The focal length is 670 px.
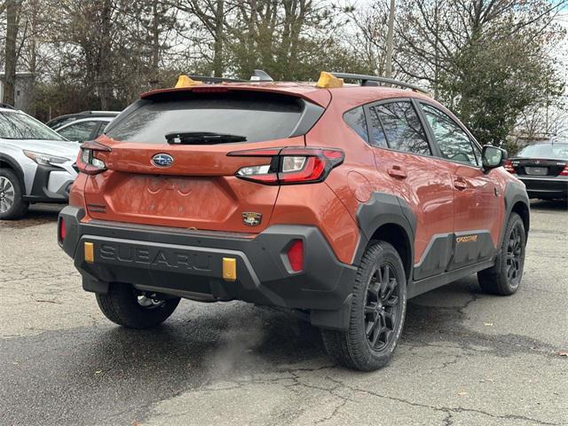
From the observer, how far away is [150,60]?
930 inches

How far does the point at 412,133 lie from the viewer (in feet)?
15.7

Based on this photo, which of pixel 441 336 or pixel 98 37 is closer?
pixel 441 336

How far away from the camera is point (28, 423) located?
3.25m

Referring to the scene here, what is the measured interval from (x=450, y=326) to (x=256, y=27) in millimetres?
19705

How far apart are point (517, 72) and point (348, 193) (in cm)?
1861

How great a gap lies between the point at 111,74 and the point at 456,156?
790 inches

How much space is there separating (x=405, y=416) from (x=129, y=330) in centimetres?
221

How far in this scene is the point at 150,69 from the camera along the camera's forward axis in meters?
23.5

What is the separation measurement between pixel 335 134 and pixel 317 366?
4.68 feet

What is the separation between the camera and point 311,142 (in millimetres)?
3662

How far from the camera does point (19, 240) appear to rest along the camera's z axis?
8.59 meters

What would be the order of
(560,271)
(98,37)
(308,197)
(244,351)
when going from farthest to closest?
(98,37), (560,271), (244,351), (308,197)

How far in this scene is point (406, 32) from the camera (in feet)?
97.6

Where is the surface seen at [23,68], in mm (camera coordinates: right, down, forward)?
(-10641, -5891, 27516)

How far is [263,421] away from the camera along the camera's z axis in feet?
10.8

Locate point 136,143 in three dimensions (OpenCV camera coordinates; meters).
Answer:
(-0.87, -0.41, 3.95)

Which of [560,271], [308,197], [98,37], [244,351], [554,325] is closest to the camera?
[308,197]

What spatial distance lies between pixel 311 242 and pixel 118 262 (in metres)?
1.15

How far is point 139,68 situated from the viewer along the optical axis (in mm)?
23406

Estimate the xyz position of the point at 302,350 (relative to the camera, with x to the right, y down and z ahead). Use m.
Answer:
(0.12, 0.91, 4.46)

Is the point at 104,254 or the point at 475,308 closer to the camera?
the point at 104,254

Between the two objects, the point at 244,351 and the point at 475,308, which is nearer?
the point at 244,351
